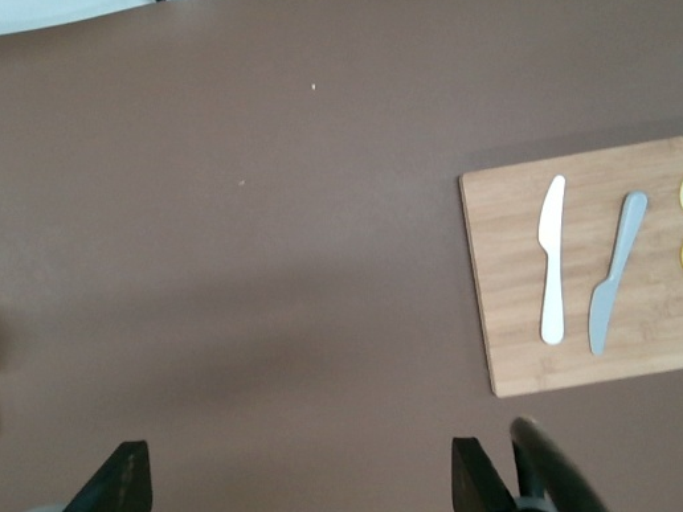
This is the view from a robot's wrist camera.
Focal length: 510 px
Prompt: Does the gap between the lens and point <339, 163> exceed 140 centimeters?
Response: no

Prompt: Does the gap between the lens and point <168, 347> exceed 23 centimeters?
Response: yes

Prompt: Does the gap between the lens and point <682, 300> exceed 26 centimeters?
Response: yes

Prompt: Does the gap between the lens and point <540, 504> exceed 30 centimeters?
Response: no

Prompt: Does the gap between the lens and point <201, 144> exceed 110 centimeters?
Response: no

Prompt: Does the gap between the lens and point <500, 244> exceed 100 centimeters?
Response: no

